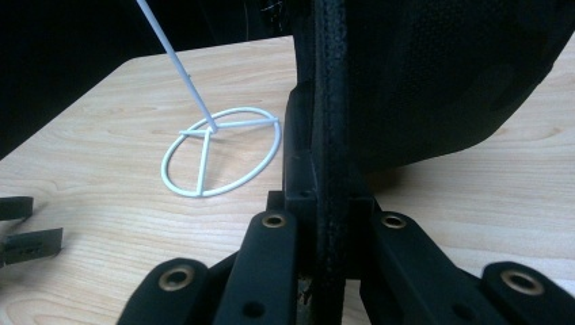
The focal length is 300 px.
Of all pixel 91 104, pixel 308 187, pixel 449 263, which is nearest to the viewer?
pixel 449 263

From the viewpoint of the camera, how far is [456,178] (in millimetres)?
223

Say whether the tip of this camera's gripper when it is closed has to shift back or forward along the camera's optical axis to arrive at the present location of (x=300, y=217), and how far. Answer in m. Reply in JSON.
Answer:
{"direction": "back", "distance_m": 0.030}

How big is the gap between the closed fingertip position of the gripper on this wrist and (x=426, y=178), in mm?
155

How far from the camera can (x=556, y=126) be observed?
0.232m

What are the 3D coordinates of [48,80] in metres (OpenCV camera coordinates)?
(-0.751, -0.261, 0.921)

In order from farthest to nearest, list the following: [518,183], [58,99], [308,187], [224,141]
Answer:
[58,99] > [224,141] > [518,183] > [308,187]

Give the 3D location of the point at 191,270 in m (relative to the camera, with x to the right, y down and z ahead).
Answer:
(-0.020, 0.022, 0.061)

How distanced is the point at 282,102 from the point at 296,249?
0.309 meters

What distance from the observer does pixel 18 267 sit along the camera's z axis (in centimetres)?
27.7

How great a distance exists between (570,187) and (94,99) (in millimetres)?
653

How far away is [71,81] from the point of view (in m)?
0.986

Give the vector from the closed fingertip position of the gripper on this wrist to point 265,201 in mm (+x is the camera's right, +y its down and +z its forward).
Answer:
(-27, 25, 143)

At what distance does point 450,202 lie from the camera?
0.210m

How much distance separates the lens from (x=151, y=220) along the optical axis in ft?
0.903

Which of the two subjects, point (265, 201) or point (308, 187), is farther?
point (265, 201)

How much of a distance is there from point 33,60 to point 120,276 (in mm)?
993

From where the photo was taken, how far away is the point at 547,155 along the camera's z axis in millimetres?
216

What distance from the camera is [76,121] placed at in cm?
48.9

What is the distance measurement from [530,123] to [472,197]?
94mm

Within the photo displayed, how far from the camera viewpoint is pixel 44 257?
0.909 feet

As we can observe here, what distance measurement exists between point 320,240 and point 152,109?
0.440 metres

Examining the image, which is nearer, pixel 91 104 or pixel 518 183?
pixel 518 183

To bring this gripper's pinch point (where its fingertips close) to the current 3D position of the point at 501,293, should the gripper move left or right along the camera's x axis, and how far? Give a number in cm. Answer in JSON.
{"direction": "right", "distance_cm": 3.1}

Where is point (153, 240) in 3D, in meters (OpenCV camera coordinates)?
(-0.116, 0.068, 0.256)

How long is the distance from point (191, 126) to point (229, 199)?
0.477ft

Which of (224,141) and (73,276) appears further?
(224,141)
